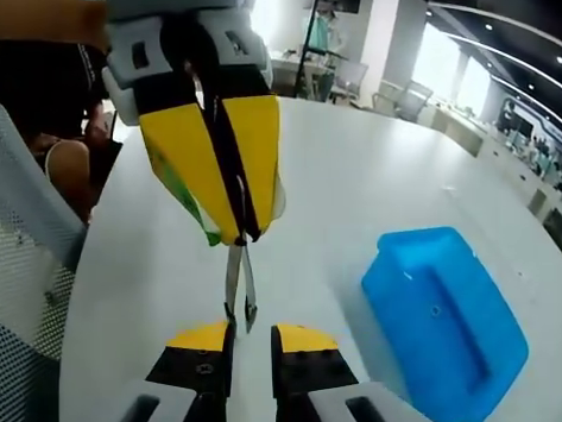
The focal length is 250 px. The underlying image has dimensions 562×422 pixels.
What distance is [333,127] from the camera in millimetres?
543

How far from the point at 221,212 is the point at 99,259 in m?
0.17

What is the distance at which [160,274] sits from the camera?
0.18 meters

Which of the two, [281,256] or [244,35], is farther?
[281,256]

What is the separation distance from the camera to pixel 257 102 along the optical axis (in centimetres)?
9.0

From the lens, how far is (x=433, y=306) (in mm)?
204

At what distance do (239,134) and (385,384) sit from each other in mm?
189

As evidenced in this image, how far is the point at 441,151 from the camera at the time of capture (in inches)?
26.71

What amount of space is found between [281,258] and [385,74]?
4049 millimetres

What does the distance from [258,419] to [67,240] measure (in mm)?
214

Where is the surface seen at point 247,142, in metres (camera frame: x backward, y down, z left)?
(-0.085, -0.024, 0.011)

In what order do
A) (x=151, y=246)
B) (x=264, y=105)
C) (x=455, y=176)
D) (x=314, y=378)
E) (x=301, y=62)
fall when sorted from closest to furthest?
(x=314, y=378) < (x=264, y=105) < (x=151, y=246) < (x=455, y=176) < (x=301, y=62)

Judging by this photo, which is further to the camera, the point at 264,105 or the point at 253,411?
the point at 253,411

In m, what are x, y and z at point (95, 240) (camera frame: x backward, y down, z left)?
(-0.182, 0.028, 0.167)

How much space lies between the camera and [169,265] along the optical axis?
186 mm

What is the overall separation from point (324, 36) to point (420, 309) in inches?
74.25

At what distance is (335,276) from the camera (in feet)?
0.71

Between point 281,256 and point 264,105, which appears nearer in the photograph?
point 264,105

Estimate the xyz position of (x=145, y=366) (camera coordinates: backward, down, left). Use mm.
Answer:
(-119, 100, 83)

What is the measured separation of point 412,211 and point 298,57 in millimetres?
2493

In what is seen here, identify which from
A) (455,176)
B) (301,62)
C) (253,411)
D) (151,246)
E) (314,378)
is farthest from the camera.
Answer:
(301,62)

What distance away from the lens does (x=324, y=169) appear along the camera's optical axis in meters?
0.37

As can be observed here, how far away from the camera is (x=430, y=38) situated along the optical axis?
2993 millimetres
